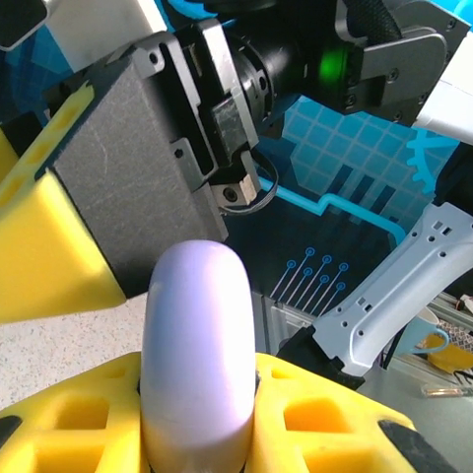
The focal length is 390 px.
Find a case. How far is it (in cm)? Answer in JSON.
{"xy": [198, 355], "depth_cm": 6.1}
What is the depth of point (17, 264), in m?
0.08
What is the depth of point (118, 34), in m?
0.13
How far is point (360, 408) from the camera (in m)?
0.07
